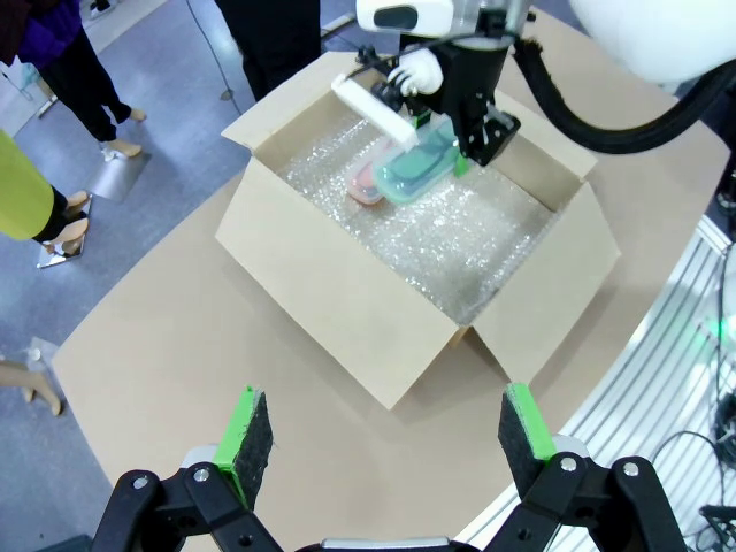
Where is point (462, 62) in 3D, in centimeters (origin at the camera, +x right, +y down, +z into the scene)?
(7.2, -16.7, 28.1)

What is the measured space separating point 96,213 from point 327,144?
5.707ft

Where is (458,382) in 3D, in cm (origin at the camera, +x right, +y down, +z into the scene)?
(11.2, 12.3, 49.5)

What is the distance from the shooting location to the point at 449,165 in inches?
16.38

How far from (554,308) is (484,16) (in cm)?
33.2

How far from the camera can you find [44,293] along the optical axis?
162.7 centimetres

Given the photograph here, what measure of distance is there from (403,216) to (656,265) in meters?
0.39

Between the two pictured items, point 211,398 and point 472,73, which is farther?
point 211,398

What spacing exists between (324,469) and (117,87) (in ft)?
8.71

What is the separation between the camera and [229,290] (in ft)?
1.85

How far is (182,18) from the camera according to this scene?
2.29m

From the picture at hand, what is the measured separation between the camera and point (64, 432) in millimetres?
1387

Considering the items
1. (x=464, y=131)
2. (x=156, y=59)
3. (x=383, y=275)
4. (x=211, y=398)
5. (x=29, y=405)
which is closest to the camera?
(x=464, y=131)

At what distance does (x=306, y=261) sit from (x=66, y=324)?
1706 mm

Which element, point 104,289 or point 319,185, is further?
point 104,289

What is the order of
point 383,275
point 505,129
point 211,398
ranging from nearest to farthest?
point 505,129 → point 383,275 → point 211,398

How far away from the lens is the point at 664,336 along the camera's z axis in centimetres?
62.4

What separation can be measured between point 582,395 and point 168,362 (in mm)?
561

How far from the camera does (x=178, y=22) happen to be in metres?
2.28

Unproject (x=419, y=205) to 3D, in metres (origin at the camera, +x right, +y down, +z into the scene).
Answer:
(0.072, -0.108, 0.574)

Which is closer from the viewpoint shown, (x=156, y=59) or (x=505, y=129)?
(x=505, y=129)

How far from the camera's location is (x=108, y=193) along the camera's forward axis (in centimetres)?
179.0

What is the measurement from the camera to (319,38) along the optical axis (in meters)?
1.14
